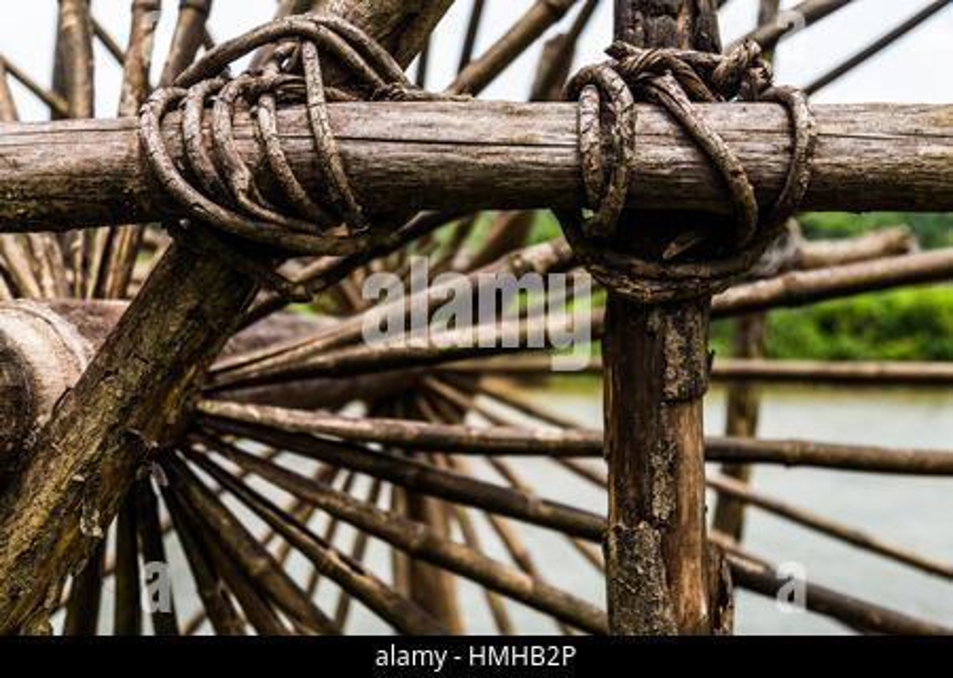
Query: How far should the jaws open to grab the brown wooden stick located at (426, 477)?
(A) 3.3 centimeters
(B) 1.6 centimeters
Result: (A)
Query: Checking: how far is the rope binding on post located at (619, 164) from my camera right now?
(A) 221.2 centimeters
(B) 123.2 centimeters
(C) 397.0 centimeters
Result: (B)
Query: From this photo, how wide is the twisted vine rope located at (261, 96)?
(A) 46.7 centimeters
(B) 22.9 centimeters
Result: (B)
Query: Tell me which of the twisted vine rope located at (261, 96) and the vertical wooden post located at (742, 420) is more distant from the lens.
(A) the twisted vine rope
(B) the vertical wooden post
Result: (B)
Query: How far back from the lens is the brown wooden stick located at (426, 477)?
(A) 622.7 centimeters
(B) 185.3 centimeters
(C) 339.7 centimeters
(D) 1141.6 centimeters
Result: (B)
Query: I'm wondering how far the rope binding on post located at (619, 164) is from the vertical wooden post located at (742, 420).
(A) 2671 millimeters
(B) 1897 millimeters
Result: (B)
